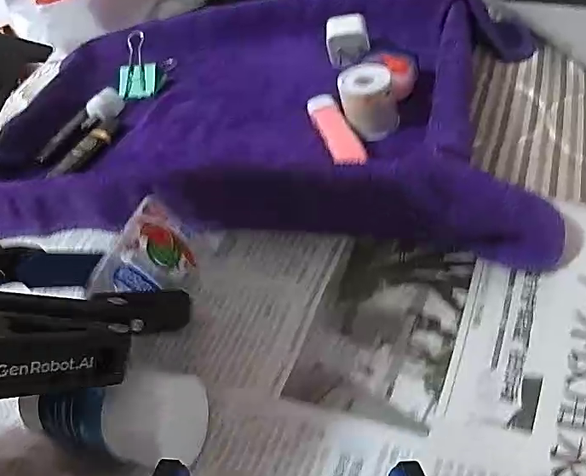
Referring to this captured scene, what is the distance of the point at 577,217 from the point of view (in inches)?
8.20

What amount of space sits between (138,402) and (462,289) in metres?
0.135

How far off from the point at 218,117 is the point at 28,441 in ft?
0.751

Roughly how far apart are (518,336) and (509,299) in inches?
0.70

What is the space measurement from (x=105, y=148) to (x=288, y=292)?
0.203 meters

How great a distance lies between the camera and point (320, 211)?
23.4 centimetres

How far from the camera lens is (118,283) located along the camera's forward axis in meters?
0.218

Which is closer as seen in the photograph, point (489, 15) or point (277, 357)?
point (277, 357)

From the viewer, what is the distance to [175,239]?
0.238m

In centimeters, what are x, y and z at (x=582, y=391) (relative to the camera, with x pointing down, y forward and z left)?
(5.0, 16.1, -10.4)

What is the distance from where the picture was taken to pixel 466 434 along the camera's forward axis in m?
0.165

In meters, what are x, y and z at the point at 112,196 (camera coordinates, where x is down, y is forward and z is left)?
(-0.025, 0.271, 0.097)

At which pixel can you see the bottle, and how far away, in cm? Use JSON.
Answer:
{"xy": [151, 256], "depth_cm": 22.8}

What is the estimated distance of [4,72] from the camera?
12.4 cm

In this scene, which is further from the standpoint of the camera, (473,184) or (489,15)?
(489,15)

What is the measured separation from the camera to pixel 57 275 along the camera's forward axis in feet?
0.778

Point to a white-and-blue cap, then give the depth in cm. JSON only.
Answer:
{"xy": [125, 418], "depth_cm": 17.2}

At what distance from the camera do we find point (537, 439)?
15.5cm

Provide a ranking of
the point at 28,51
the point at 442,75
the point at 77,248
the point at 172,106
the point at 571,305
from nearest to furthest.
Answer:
1. the point at 28,51
2. the point at 571,305
3. the point at 442,75
4. the point at 77,248
5. the point at 172,106
